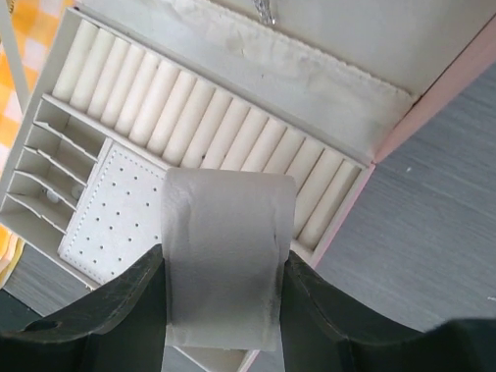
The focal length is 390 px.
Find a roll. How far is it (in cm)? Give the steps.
Pixel: (86, 31)
Edges: (59, 99), (90, 24)
Size in the image = sqrt((90 - 59)**2 + (99 - 24)**2) = 81 px
Actual size ~ 5.7 cm
Depth = focal length * actual size / size in the image = 390 * 5.7 / 81 = 27.4 cm
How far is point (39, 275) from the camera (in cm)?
38.5
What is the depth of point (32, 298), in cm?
39.0
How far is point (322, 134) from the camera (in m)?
0.229
